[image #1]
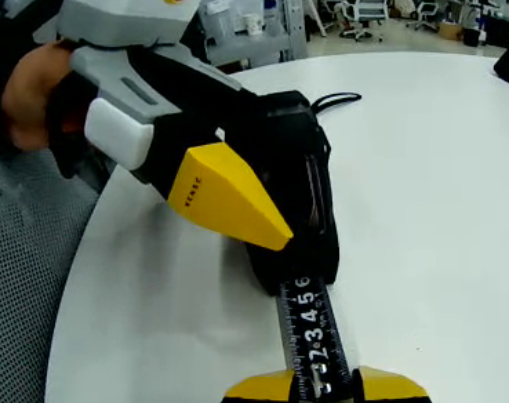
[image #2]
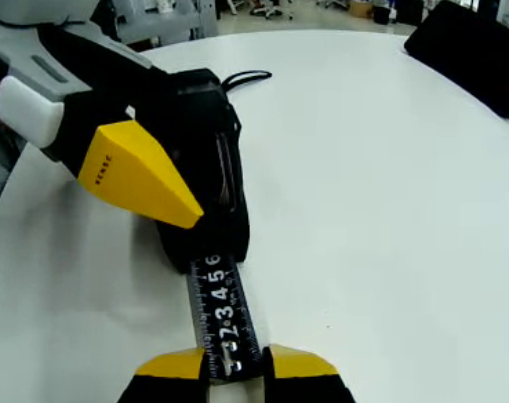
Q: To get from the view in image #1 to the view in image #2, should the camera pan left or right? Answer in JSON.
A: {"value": "right"}
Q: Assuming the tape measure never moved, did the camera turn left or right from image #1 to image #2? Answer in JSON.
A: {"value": "right"}
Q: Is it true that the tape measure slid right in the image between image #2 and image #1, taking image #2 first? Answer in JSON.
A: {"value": "yes"}
